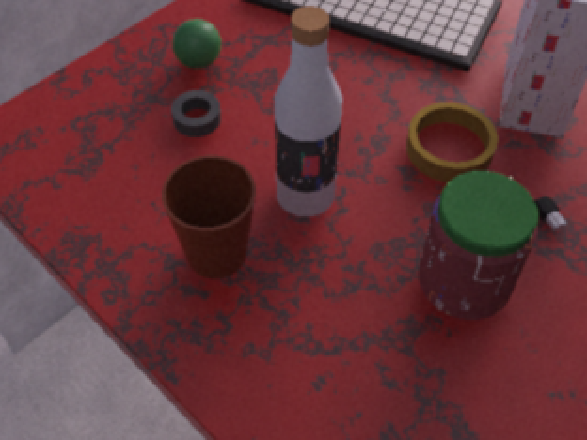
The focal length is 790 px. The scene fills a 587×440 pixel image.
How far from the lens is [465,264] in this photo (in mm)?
651

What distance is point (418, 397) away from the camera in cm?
68.3

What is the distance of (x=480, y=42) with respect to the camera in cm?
91.8

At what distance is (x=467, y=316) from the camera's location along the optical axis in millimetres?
715

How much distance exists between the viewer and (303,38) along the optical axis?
61.7 centimetres

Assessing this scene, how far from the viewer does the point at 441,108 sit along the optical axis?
2.765ft

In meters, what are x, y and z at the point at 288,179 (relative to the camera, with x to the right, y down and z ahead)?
(-0.005, -0.039, 0.749)

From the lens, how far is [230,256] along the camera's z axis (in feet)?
2.346

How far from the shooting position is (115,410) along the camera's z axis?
62.24 inches

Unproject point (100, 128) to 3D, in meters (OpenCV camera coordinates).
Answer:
(-0.212, -0.100, 0.855)

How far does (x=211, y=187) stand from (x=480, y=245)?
0.251 m

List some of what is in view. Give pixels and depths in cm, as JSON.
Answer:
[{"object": "jar", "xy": [476, 245], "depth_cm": 63.2}, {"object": "bottle", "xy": [307, 119], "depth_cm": 67.4}, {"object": "box", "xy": [557, 32], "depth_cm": 74.1}]
